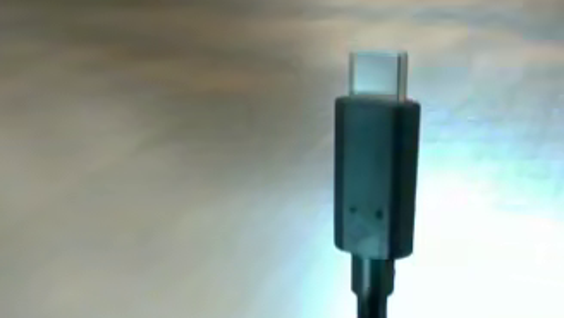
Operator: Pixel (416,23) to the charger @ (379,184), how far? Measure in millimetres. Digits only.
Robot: 97
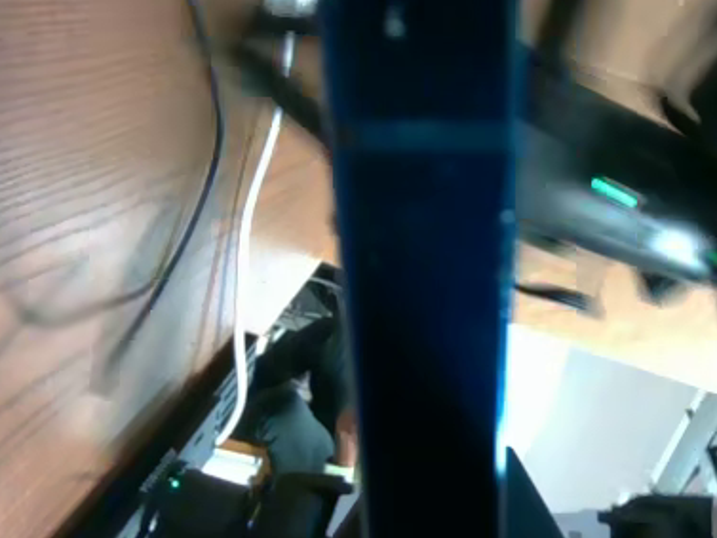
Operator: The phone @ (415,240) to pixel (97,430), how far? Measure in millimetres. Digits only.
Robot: 418
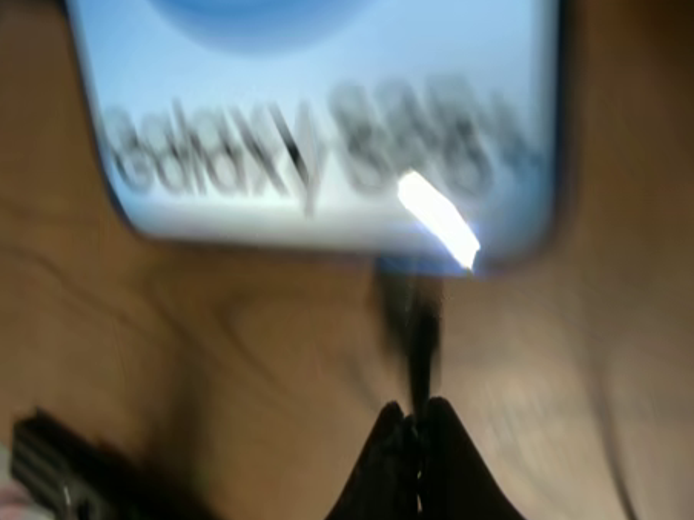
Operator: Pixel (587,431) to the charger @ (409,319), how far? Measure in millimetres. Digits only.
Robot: 107
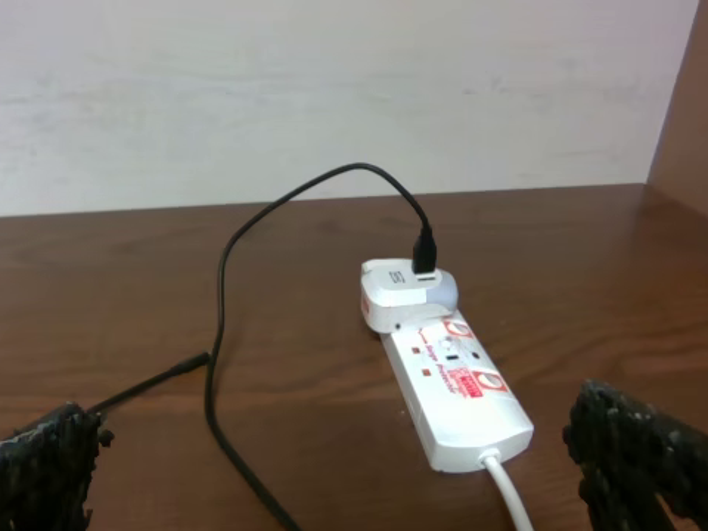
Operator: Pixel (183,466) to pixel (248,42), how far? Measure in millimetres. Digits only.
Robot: 437
